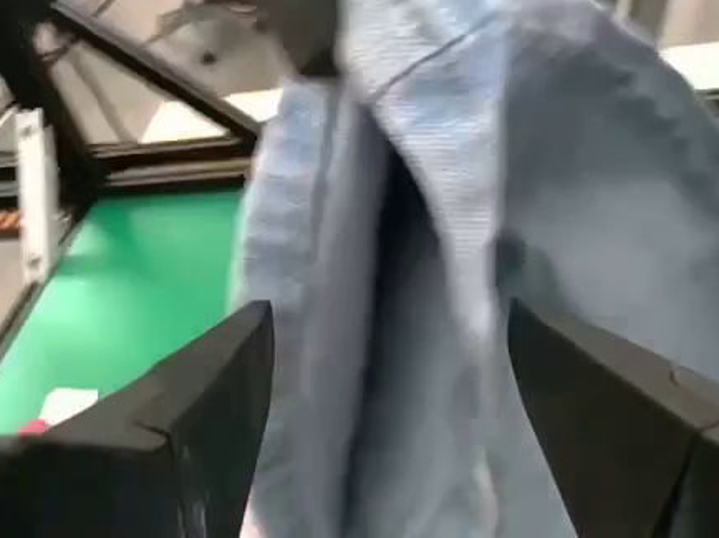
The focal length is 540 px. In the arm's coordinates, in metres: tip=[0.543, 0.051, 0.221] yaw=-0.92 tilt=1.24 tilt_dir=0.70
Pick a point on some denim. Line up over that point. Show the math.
Denim: at (474, 133)
Spot straight below the gripper: below the image
Offset right in the image ≈ 0.019 m
Offset up in the image ≈ 0.010 m
Image right, in the arm's axes = (cos(yaw), sin(yaw)) = (cos(-0.92), sin(-0.92)) = (0.606, -0.796)
Image up, in the arm's axes = (-sin(yaw), cos(yaw)) = (0.796, 0.606)
Move = offset right * image right + offset up * image up = 0.019 * (0.606, -0.796) + 0.010 * (0.796, 0.606) = (0.019, -0.009) m
Goal = tip + move = (0.543, 0.051) + (0.019, -0.009) = (0.562, 0.042) m
Distance to move = sqrt(0.019^2 + (-0.009)^2) = 0.021 m
Lined up to begin with (within 0.02 m)? 0.021 >= 0.02, so no
